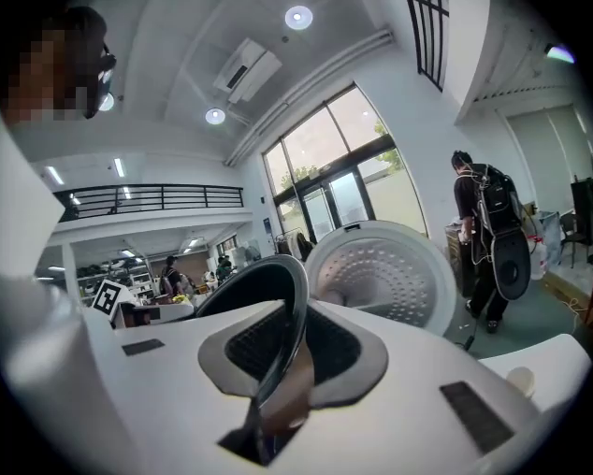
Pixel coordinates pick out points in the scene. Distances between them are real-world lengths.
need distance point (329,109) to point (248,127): About 2.76 meters.
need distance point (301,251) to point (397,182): About 2.47 meters.
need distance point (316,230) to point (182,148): About 5.15 meters.
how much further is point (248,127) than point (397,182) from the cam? About 1.66 meters.
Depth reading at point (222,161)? About 4.61 meters.
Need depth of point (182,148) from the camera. About 3.51 meters.
